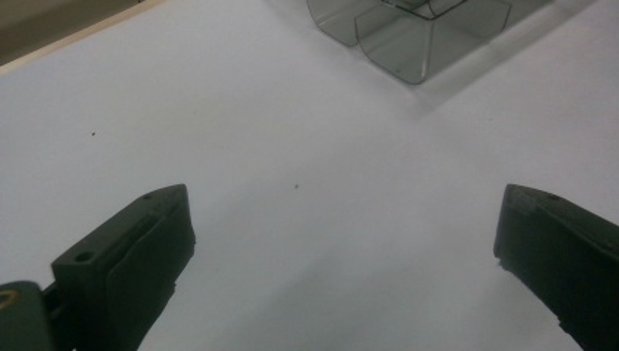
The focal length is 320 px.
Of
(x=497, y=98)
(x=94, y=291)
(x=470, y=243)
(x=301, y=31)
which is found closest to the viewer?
(x=94, y=291)

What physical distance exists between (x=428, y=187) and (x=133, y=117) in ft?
0.67

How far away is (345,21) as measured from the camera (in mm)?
240

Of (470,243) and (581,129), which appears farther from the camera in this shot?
(581,129)

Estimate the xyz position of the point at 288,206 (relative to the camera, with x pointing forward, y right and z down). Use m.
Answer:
(0.157, -0.011, 0.015)

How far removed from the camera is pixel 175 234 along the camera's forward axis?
0.278 feet

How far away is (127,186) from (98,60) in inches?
6.71

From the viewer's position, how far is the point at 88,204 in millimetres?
185

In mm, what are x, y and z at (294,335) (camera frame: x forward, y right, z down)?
(122, -6, 62)

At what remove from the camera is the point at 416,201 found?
14.5cm

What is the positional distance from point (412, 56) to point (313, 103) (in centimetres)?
6.3

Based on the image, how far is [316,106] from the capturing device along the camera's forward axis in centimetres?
19.5

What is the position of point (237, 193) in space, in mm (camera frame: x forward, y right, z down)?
(168, -38, 9)

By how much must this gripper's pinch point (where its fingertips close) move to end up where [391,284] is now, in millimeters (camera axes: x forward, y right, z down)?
(12, 23, 36)

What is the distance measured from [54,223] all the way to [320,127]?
16.3cm

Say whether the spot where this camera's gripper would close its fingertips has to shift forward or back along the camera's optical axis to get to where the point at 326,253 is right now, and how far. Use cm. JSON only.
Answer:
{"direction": "forward", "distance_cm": 2.6}

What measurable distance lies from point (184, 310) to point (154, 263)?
7.4cm

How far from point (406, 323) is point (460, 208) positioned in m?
0.06

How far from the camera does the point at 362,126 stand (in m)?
0.18

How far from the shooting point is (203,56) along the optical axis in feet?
0.84

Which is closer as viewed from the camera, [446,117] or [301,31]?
[446,117]

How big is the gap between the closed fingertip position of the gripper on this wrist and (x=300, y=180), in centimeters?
5.3

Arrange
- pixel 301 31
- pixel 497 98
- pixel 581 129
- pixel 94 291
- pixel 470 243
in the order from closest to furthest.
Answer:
pixel 94 291 < pixel 470 243 < pixel 581 129 < pixel 497 98 < pixel 301 31

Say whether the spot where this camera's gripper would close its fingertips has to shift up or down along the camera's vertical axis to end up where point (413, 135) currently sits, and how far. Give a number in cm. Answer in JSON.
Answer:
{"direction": "up", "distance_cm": 2.9}

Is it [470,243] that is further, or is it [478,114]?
[478,114]

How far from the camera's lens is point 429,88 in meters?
0.18

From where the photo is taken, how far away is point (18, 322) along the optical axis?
1.95 inches
